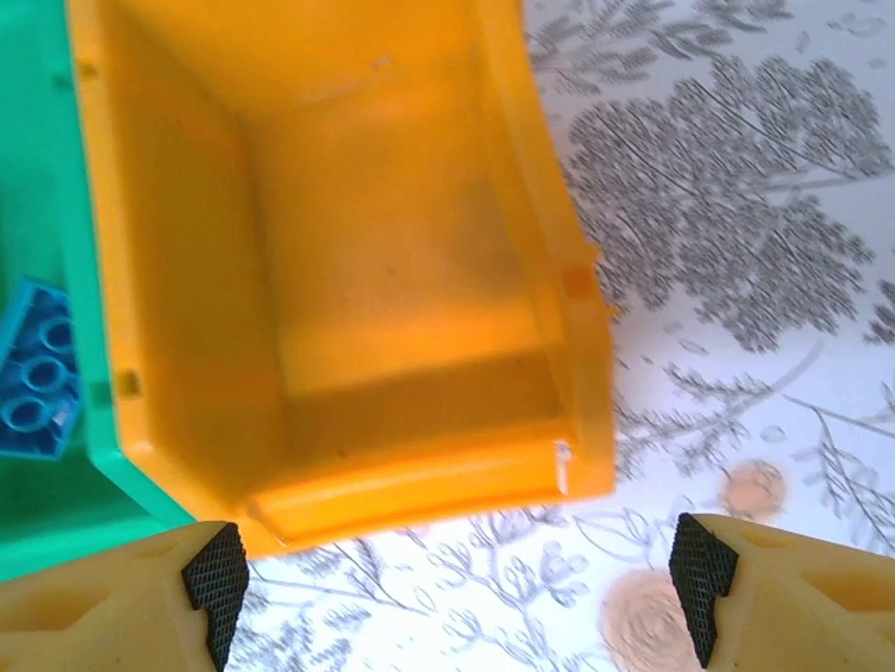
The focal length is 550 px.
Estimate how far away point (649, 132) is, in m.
0.201
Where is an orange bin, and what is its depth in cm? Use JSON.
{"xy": [358, 314], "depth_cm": 20.8}
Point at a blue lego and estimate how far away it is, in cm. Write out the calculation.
Position in the image: (38, 367)
Endpoints: (40, 284), (40, 458)
Apparent size = 458 − 284 = 174 px
True size ≈ 6.7 cm
Depth = focal length × true size ÷ apparent size = 550 × 6.7 ÷ 174 = 21.2 cm
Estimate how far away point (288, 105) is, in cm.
22.0
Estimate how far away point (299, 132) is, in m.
0.219
